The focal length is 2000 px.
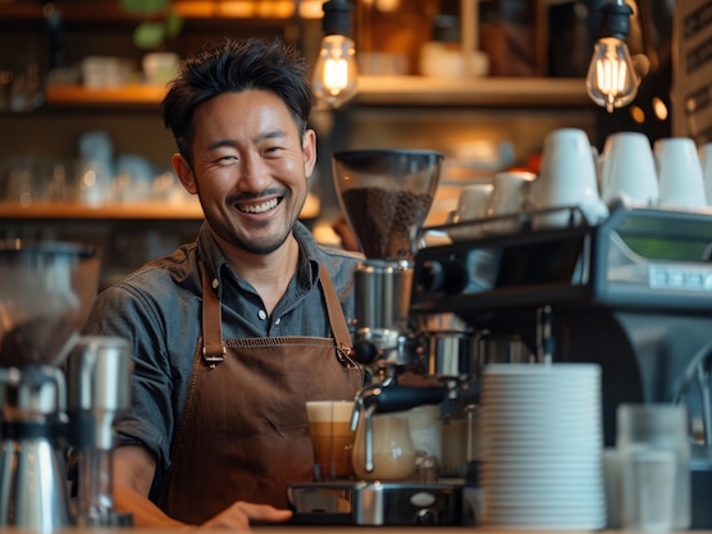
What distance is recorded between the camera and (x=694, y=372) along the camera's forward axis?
100 inches

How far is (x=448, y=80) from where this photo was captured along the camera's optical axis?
6.74 m

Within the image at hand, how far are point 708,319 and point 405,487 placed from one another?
0.46 metres

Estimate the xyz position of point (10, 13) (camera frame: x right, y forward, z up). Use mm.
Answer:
(-1212, 7040, 890)

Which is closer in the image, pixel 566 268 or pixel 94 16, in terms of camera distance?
pixel 566 268

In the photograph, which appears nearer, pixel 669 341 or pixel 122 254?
pixel 669 341

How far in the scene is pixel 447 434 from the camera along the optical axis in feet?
9.59

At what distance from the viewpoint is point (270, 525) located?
2.74 metres

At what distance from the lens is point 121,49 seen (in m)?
7.27

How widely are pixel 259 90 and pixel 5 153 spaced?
3.58m

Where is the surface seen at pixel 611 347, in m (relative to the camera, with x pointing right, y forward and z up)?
(0.32, 2.48, -0.10)

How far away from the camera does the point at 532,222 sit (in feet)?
8.33

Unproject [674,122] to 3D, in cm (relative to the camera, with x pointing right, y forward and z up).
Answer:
(74, 465, 34)

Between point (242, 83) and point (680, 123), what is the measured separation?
118 cm

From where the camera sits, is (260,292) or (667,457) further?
(260,292)

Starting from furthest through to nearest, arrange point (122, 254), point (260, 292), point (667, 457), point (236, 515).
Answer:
point (122, 254) → point (260, 292) → point (236, 515) → point (667, 457)

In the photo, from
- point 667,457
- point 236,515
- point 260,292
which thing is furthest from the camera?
point 260,292

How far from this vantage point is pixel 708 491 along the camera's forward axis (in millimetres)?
2493

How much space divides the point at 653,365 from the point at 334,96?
89.2 inches

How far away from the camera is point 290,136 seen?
391 centimetres

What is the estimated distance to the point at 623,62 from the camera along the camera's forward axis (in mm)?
4025

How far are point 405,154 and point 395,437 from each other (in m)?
0.40

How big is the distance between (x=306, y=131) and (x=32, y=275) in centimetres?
191
